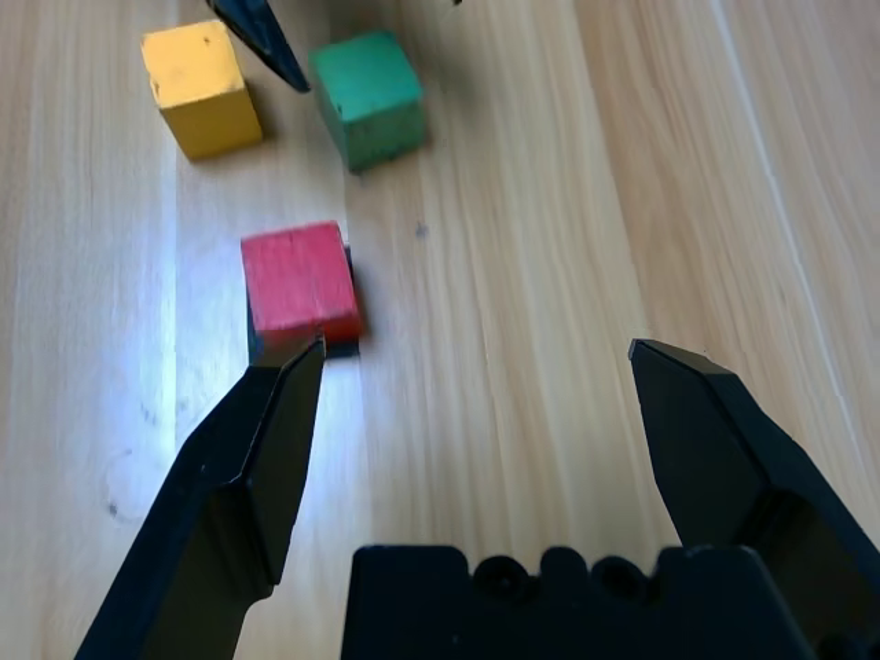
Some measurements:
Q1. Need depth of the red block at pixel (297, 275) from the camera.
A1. roughly 21.5cm

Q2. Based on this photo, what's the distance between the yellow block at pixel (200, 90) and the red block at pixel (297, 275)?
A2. roughly 10.1cm

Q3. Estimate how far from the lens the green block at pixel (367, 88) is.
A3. roughly 24.6cm

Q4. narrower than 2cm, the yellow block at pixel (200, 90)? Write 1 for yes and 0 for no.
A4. 0

